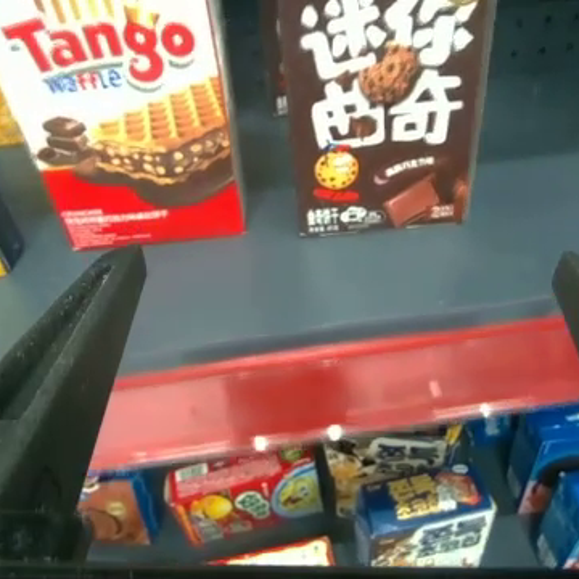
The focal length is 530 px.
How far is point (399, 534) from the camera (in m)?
0.443
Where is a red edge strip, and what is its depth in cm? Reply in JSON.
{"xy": [406, 380], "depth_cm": 23.1}
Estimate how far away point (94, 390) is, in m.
0.099
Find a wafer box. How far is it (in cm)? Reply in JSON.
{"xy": [108, 65], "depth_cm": 22.9}
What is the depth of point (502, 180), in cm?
32.3
